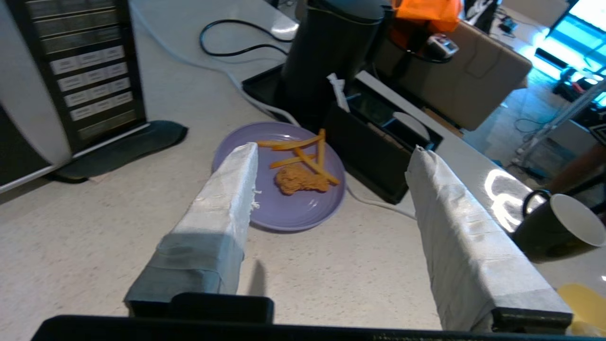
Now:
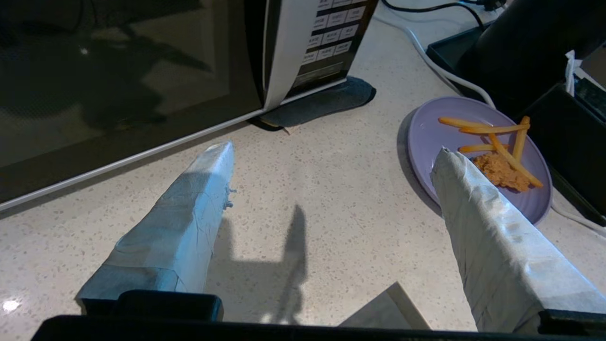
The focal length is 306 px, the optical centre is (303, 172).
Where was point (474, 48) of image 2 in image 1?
[279, 79]
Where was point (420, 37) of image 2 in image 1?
[238, 76]
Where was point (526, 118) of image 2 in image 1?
[322, 130]
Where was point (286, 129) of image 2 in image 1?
[92, 179]
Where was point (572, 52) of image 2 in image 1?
[333, 74]
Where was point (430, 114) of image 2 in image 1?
[241, 140]
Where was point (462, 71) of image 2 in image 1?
[275, 99]
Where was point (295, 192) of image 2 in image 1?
[101, 236]
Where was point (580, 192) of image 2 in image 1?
[374, 181]
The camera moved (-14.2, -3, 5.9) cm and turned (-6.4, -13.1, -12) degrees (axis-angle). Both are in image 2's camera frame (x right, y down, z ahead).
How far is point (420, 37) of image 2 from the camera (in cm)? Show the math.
In image 1: (238, 76)
Lens distortion: small
Without the rotation = (238, 76) rotated by (6.4, 13.1, 12) degrees = (333, 34)
Disparity in x = 333 − 420 = -87 px
Pixels from centre = 333 − 303 = 30 px
Depth = (focal length × move right − pixels from centre × move ahead) / disparity = (306 × (-14.2) − 30 × 5.9) / (-87) = (-4345.2 − 177) / (-87) = -4522.2 / (-87) = 52.0 cm
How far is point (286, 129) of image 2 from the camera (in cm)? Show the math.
In image 1: (92, 179)
Lens distortion: small
Without the rotation = (92, 179) rotated by (6.4, 13.1, 12) degrees = (187, 113)
Disparity in x = 187 − 286 = -99 px
Pixels from centre = 187 − 303 = -116 px
Depth = (focal length × move right − pixels from centre × move ahead) / disparity = (306 × (-14.2) − (-116) × 5.9) / (-99) = (-4345.2 − (-684.4)) / (-99) = -3660.8 / (-99) = 37.0 cm
